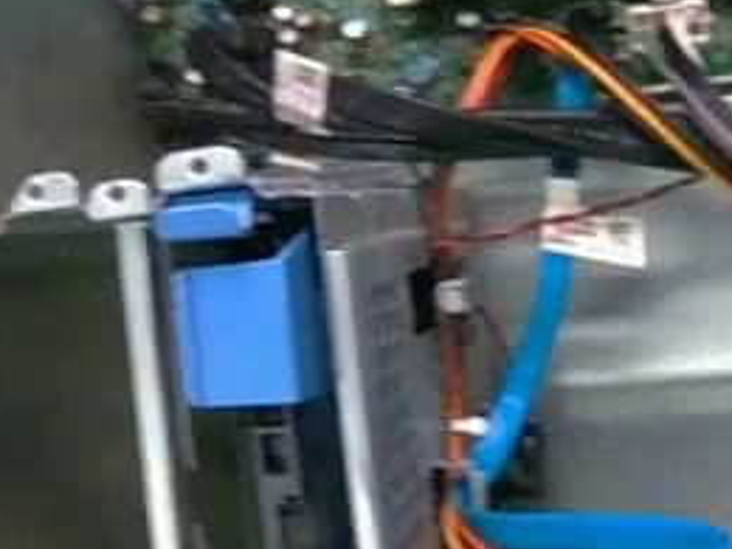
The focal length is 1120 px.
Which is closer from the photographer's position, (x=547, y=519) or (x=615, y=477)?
(x=547, y=519)

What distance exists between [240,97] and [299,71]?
27mm

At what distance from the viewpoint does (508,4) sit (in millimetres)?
324

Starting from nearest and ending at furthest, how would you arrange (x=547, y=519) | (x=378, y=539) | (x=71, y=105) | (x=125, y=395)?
(x=378, y=539), (x=547, y=519), (x=71, y=105), (x=125, y=395)

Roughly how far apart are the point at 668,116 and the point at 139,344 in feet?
0.445

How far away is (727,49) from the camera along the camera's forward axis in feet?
1.019

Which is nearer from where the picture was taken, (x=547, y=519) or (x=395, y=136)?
(x=547, y=519)

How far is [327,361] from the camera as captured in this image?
21.8cm

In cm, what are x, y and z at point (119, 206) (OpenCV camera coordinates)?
(-4.7, -1.3, 21.1)

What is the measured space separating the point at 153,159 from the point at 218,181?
155 mm

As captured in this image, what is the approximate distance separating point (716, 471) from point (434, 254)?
11.9 centimetres

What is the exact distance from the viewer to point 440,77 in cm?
33.5

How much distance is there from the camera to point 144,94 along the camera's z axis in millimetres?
337

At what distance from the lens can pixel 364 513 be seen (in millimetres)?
216

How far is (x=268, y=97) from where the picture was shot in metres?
0.282

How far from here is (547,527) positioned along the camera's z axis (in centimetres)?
24.4

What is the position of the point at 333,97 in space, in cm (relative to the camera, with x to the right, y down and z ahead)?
(-0.8, -4.4, 27.5)

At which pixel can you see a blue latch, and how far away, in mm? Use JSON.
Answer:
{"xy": [243, 308], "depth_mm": 207}
